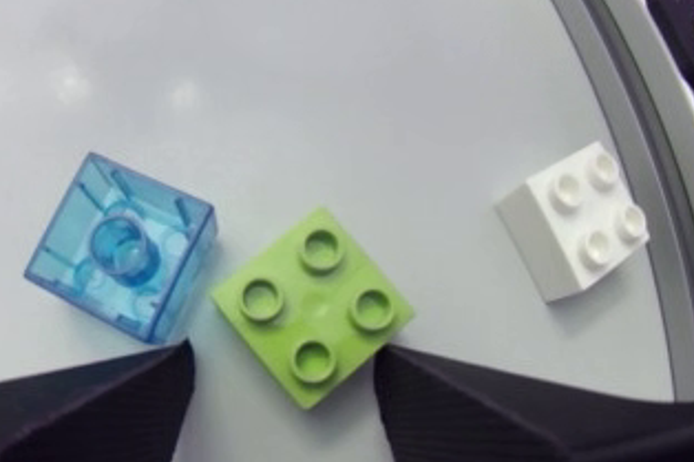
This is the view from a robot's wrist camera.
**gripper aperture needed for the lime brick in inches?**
Edge to edge, the lime brick spans 1.2 in.

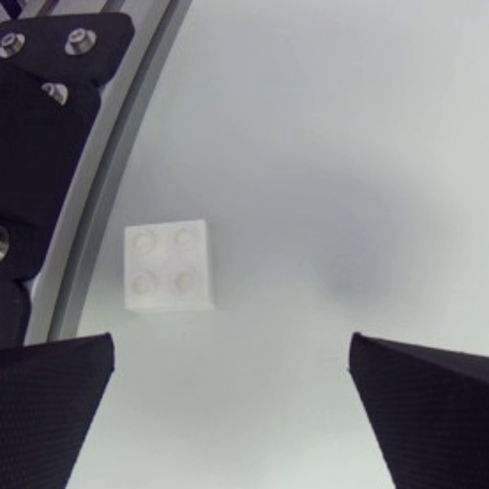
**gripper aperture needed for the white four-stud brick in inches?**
Edge to edge, the white four-stud brick spans 1.3 in.

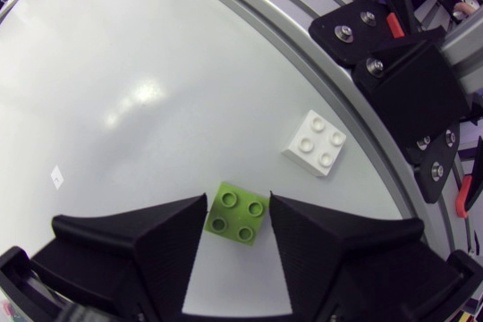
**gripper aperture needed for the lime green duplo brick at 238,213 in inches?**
Edge to edge, the lime green duplo brick at 238,213 spans 1.2 in.

